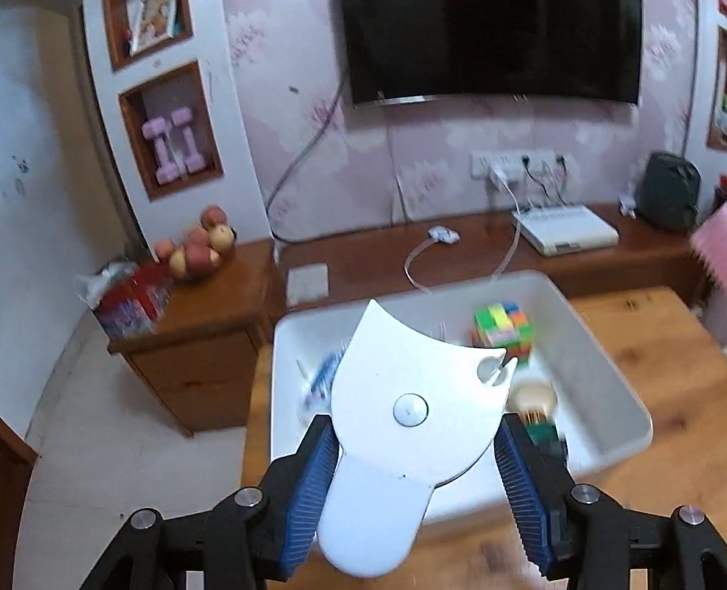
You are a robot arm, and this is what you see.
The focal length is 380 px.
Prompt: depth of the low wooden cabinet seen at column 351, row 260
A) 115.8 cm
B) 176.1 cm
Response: A

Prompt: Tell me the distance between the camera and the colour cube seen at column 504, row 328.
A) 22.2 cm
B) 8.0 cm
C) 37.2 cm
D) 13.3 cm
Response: C

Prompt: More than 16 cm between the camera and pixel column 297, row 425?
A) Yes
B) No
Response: A

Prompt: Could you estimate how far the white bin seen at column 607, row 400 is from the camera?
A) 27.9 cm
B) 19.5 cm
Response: A

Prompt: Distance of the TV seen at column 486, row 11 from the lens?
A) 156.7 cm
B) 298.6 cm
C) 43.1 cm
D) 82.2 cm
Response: D

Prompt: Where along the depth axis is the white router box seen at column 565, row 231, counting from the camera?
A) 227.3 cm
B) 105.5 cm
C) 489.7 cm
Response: B

